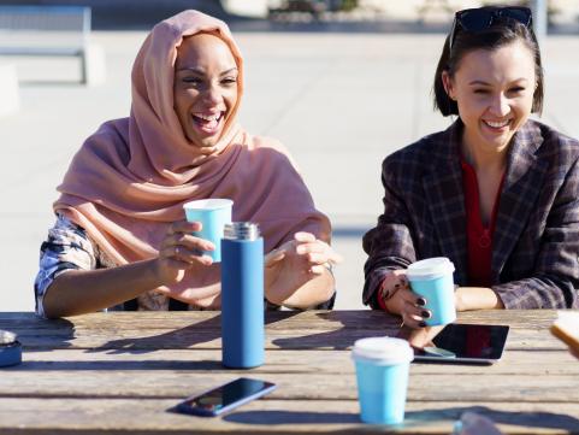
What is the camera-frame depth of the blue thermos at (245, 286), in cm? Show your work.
Edges: (241, 222), (243, 368)
Actual span across the view: about 31.5 cm
Span in pixels = sqrt((243 - 241)^2 + (368 - 222)^2) = 146 px
Focal length: about 1120 px
Depth = focal length * actual span / span in pixels = 1120 * 31.5 / 146 = 241.6 cm
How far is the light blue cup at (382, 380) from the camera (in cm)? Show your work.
Edges: (382, 336), (382, 425)
Actual span across the view: about 16.9 cm
Span in pixels = 425 - 336 = 89 px
Depth = focal length * actual span / span in pixels = 1120 * 16.9 / 89 = 212.7 cm
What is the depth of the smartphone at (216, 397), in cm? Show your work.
Edges: (170, 410), (275, 384)
Actual span across the view: about 22.4 cm
Span in pixels = sqrt((275 - 170)^2 + (410 - 384)^2) = 108 px
Depth = focal length * actual span / span in pixels = 1120 * 22.4 / 108 = 232.3 cm
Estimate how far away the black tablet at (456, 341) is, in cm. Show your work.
Edges: (414, 350), (503, 353)
Actual span across the view: about 21.0 cm
Span in pixels = sqrt((503 - 414)^2 + (353 - 350)^2) = 89 px
Depth = focal length * actual span / span in pixels = 1120 * 21.0 / 89 = 264.3 cm
